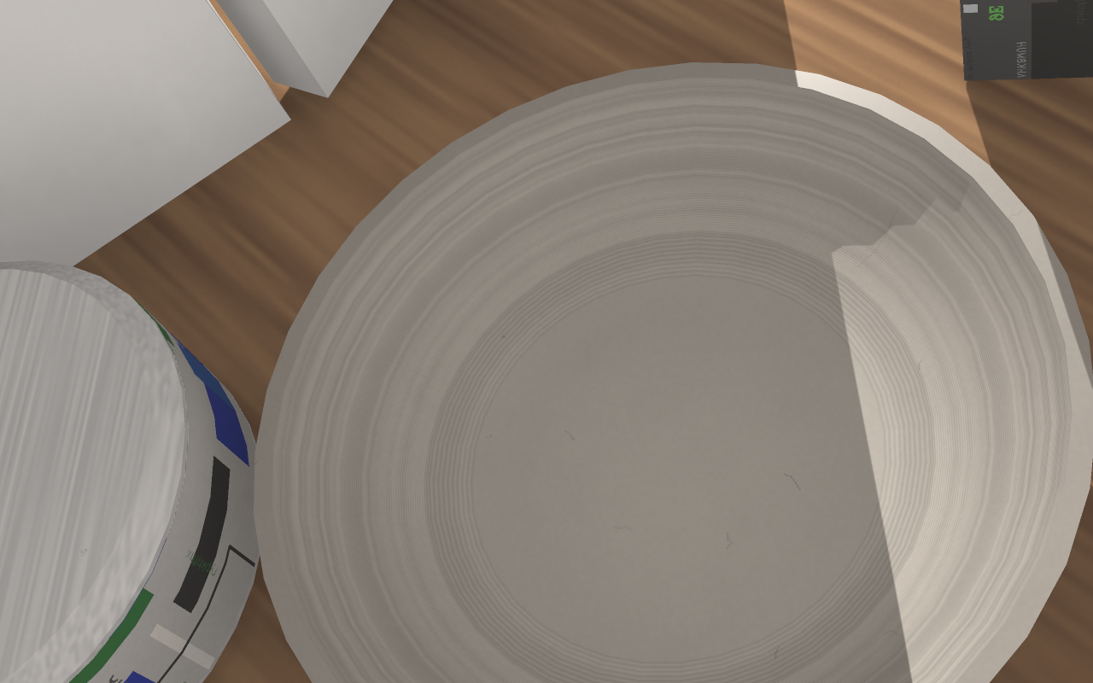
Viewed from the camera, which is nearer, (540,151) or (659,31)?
(540,151)

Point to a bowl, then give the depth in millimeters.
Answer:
[680,401], 222 millimeters

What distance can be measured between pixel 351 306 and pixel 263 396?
3.2cm

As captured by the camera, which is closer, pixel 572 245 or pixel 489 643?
pixel 489 643

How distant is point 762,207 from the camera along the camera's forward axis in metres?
0.23

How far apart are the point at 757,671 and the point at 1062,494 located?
48mm

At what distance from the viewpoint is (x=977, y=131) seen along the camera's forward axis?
23.5 centimetres

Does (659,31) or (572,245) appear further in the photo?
(659,31)

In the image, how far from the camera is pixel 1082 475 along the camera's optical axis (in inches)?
7.04

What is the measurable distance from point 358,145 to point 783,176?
88 mm

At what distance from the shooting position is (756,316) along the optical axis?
0.740ft

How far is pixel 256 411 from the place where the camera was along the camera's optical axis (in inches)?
9.82

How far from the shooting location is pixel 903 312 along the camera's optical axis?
21.5cm

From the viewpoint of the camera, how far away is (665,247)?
235mm

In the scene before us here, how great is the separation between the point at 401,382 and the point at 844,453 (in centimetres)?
7.1

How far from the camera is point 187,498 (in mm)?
210

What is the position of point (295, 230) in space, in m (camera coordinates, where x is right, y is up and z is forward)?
(-0.047, 0.021, 0.267)

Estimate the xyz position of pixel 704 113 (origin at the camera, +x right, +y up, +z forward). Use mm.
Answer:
(25, 37, 229)
